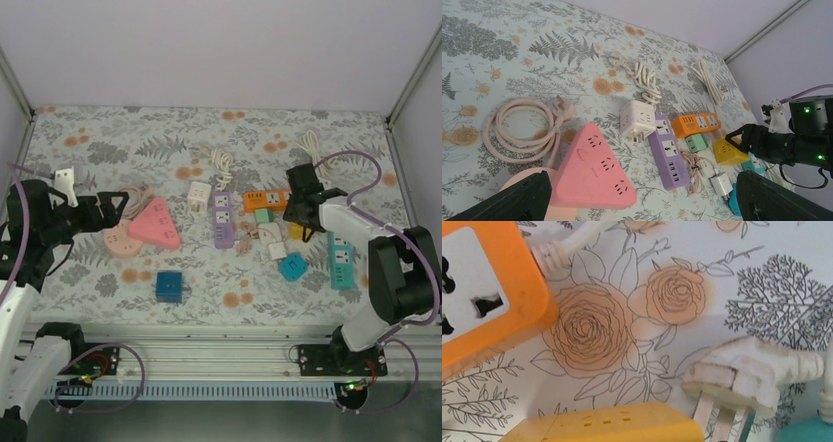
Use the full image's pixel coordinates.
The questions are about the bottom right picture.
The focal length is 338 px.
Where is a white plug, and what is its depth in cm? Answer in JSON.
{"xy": [740, 376], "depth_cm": 11.4}
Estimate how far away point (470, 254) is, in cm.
11.7
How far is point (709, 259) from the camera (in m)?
0.15
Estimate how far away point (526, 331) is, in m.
0.12
